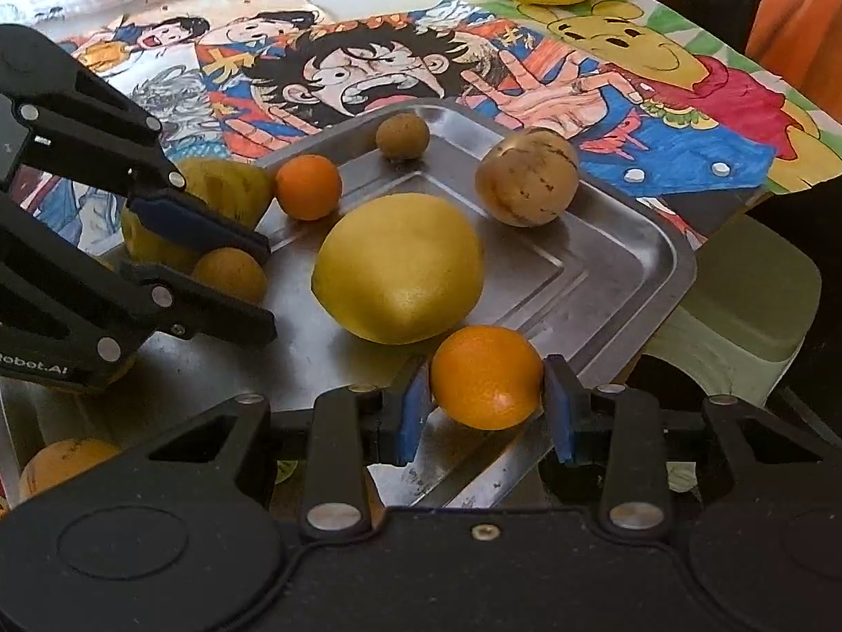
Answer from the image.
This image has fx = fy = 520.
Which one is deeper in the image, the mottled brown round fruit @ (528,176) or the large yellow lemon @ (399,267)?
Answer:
mottled brown round fruit
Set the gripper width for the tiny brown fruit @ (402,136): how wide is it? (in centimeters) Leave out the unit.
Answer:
3.1
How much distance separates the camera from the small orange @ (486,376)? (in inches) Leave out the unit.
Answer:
5.3
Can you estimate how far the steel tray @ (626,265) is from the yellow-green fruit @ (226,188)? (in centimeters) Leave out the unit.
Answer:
18.2
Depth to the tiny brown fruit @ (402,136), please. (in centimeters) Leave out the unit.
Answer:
27.4
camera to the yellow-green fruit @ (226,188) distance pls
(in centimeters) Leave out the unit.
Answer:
19.4
